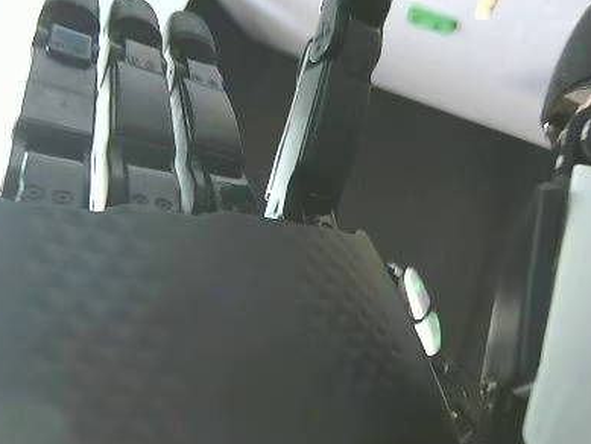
Q: Say the depth of point (377, 207). Answer in inches. Number only.
A: 39.4
Q: Say the depth of point (505, 212). Answer in inches. Number only.
A: 42.2
Q: Say the depth of point (432, 175). Answer in inches. Number only.
A: 39.5
